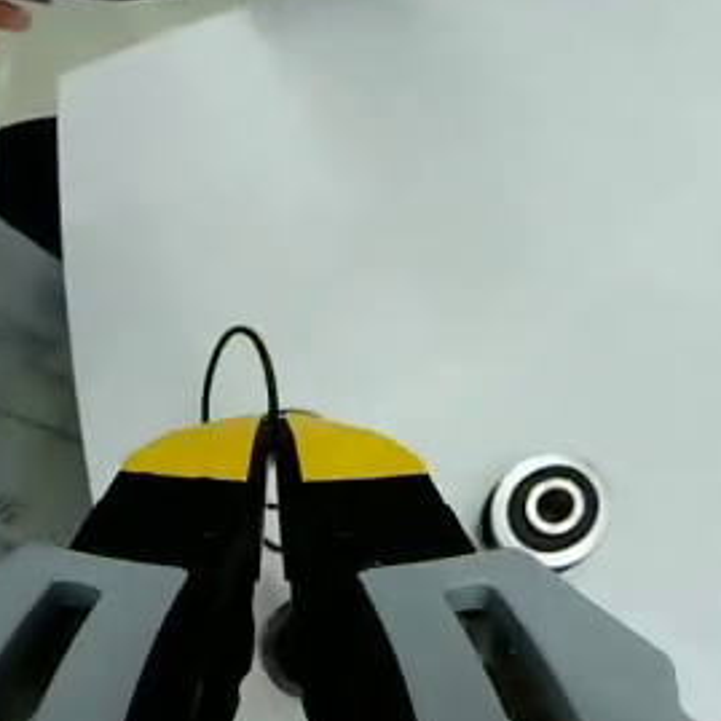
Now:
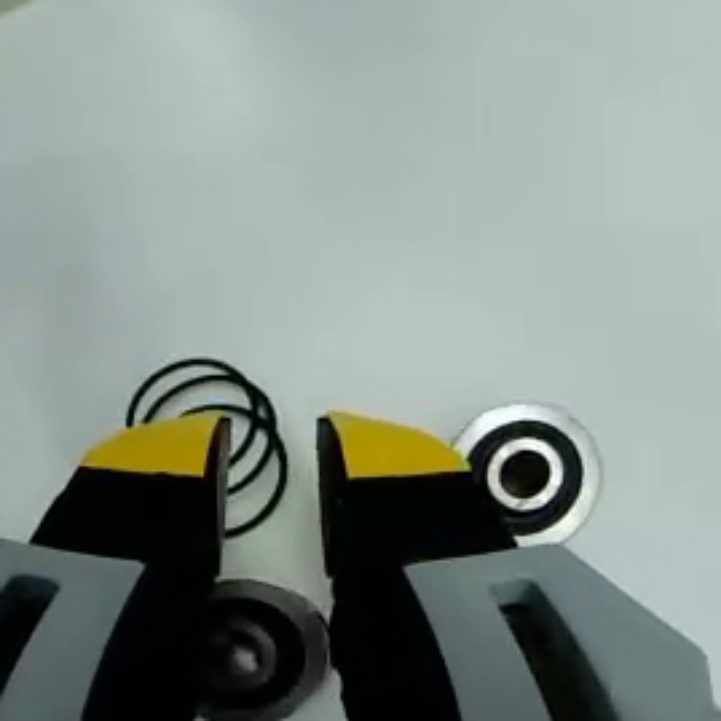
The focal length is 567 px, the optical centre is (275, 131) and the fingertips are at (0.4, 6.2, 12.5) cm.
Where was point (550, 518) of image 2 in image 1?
[568, 543]
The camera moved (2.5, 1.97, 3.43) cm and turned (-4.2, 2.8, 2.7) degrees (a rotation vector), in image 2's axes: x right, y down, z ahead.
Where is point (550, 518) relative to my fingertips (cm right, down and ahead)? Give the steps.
Match in image 1: (568, 543)
Lens distortion: too large to triangulate
Depth by eye ≈ 10.0 cm
Right of the camera ≈ 6.5 cm
Down from the camera ≈ 9.2 cm
Offset = (right, down, depth) - fingertips = (6.5, 9.2, 10.0) - (0.4, 6.2, 12.5) = (6.1, 3.0, -2.5) cm
Between the fingers? no
